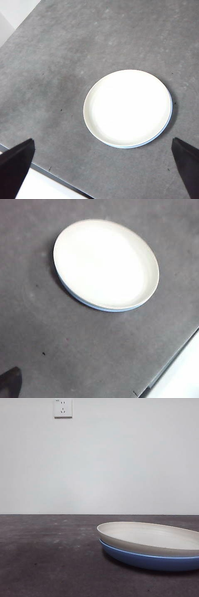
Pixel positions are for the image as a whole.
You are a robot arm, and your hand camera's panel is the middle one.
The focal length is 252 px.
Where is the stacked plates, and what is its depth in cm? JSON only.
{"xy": [107, 265], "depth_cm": 50.2}
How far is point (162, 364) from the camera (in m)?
0.45
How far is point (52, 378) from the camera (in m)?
0.39
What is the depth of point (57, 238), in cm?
50.7
